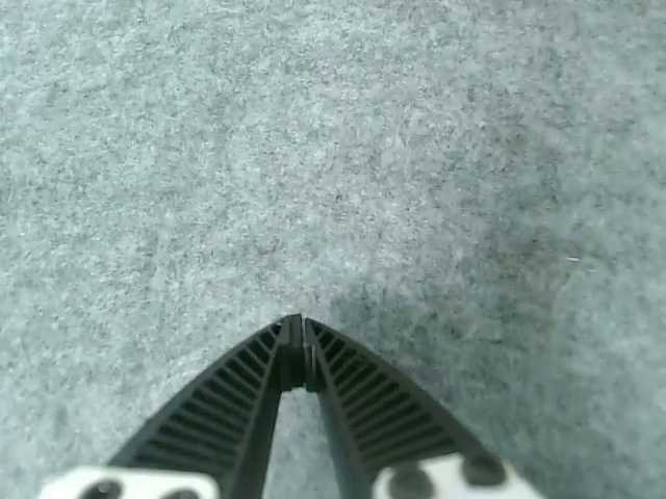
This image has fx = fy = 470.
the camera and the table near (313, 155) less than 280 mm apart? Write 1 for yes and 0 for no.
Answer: 1
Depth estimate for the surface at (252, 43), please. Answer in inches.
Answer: 7.8 in
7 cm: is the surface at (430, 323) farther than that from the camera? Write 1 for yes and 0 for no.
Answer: 1
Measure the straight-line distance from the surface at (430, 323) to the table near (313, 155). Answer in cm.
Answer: 7.7 cm
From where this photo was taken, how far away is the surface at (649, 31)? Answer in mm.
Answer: 187 mm
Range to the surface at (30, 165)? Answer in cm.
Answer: 18.9 cm
